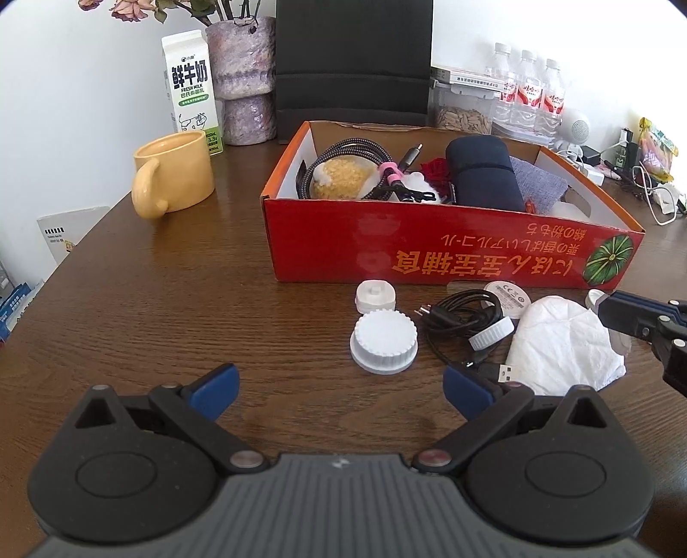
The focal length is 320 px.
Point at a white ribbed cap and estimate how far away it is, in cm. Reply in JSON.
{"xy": [385, 336], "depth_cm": 18.3}
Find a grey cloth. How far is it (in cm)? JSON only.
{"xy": [540, 186], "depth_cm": 27.2}
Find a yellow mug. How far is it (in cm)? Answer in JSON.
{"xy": [172, 179], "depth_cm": 31.0}
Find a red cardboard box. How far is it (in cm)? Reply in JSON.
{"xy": [327, 241], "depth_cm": 21.1}
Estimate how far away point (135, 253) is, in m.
0.277
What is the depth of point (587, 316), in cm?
18.9
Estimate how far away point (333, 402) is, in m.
0.168
